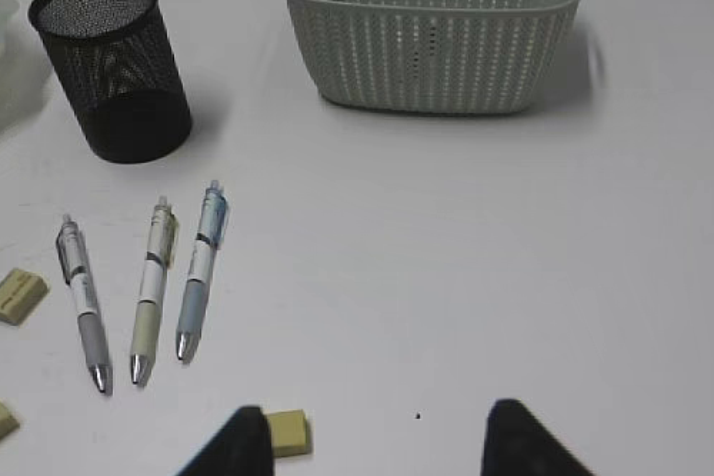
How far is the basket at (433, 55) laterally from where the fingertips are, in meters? The left-right offset of the basket at (433, 55) with respect to the end effector is 0.04 m to the right.
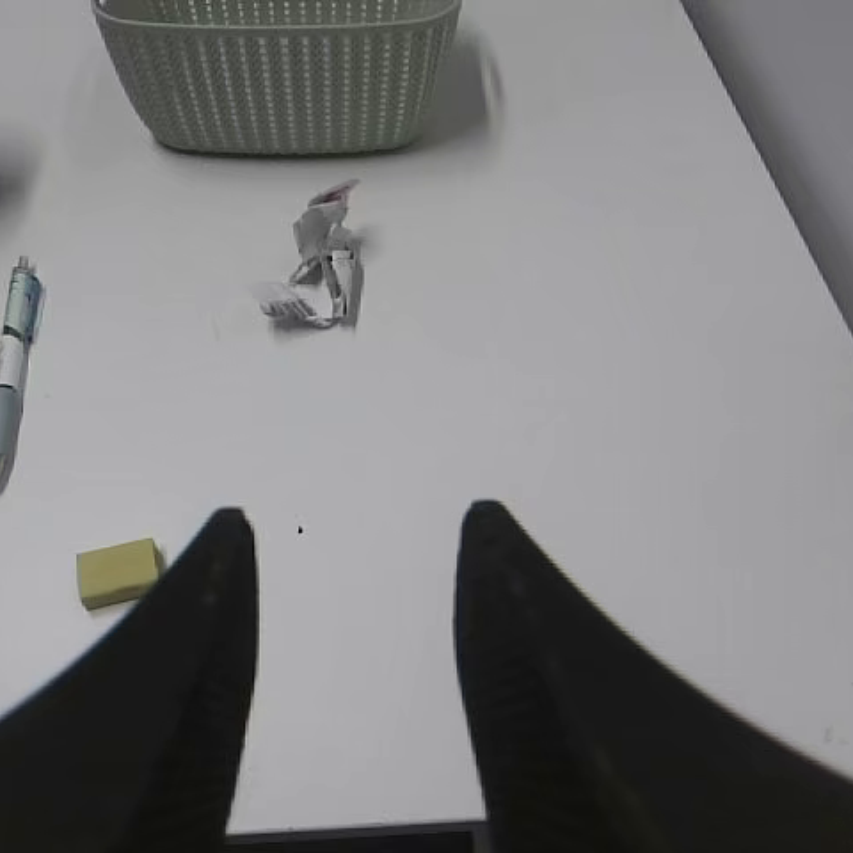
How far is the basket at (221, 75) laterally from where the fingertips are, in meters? The left-right offset of the basket at (221, 75) with respect to the end effector is 0.07 m to the left.
